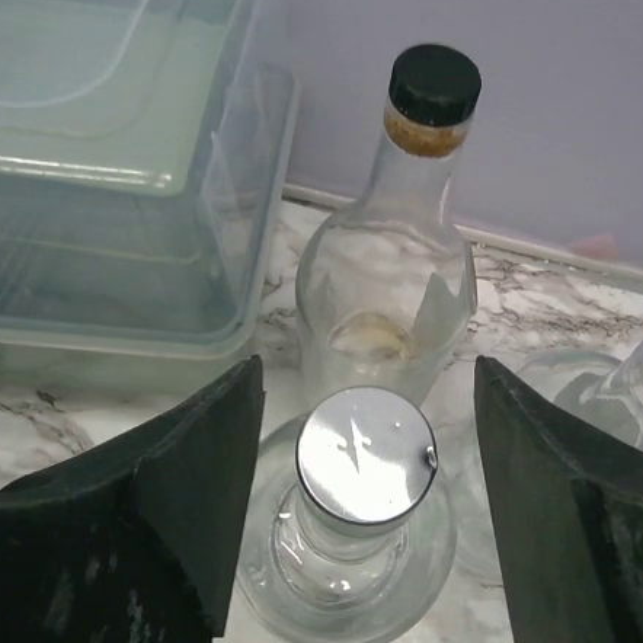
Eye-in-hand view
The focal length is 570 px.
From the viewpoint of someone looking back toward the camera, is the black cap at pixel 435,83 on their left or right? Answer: Left
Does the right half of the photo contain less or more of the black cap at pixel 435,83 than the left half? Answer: More
